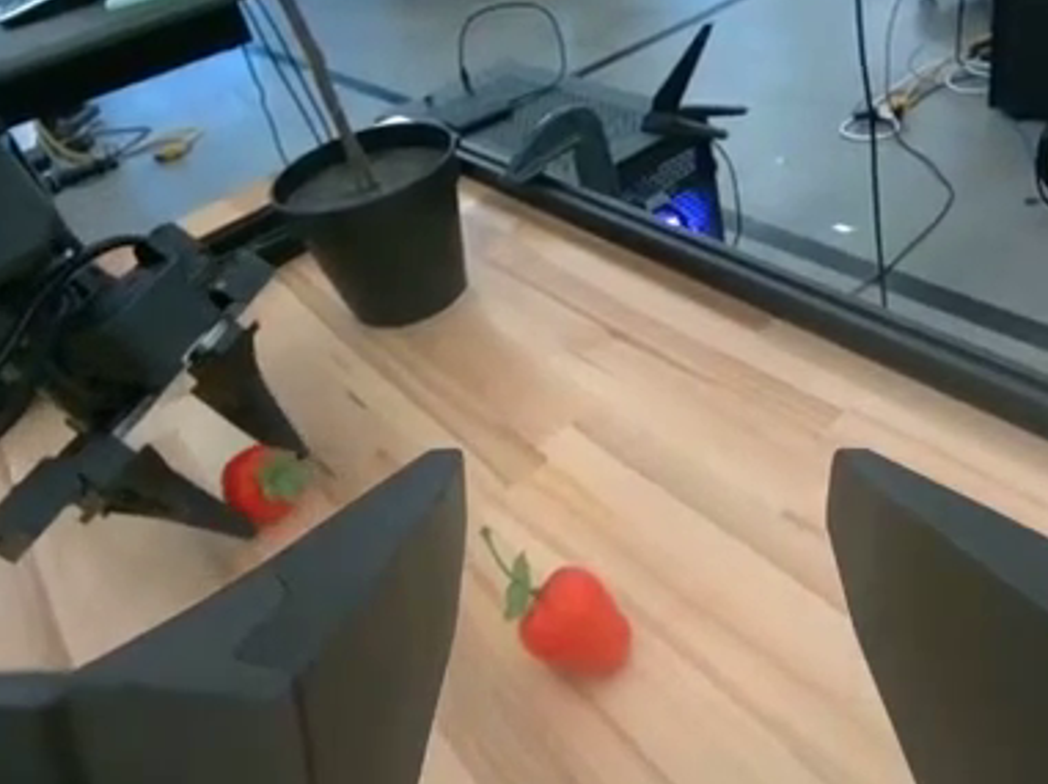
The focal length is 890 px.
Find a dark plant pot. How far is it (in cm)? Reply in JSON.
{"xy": [383, 235], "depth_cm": 52.8}
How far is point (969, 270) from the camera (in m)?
1.89
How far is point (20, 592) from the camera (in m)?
0.45
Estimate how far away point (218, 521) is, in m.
0.43
